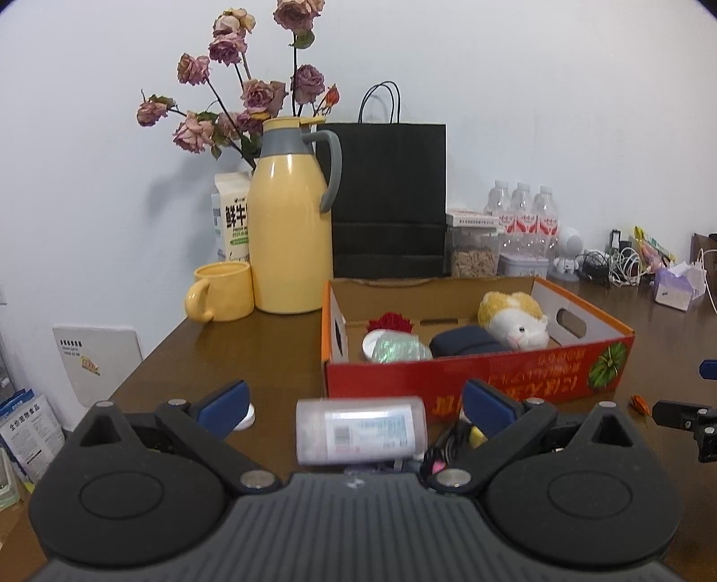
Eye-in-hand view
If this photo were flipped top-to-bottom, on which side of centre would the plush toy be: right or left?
right
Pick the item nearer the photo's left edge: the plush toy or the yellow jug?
the yellow jug
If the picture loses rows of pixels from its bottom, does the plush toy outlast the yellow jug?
no
